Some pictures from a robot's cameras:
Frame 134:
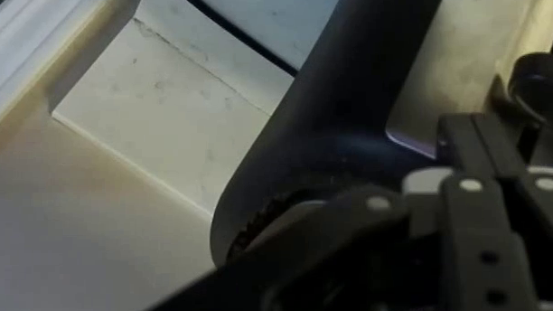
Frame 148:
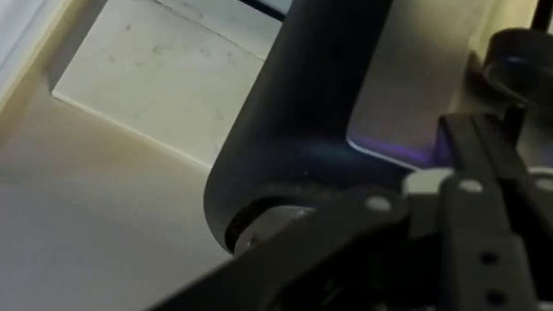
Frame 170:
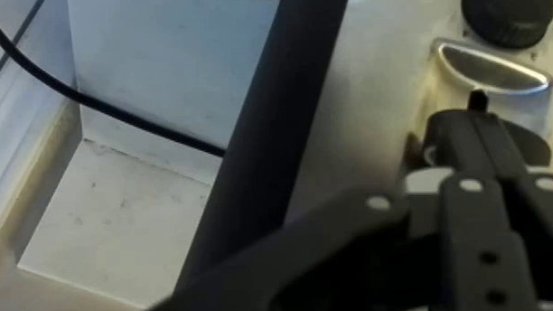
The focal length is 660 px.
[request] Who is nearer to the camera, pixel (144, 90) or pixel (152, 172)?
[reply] Pixel (144, 90), it seems.
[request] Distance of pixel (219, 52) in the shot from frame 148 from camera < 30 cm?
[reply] No.
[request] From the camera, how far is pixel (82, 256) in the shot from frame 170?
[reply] I'd estimate 53.8 cm.
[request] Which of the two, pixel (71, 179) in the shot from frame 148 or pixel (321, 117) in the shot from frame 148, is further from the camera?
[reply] That would be pixel (71, 179) in the shot from frame 148.
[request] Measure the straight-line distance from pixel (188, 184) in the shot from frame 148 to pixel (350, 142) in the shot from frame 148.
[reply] Approximately 39.9 cm.
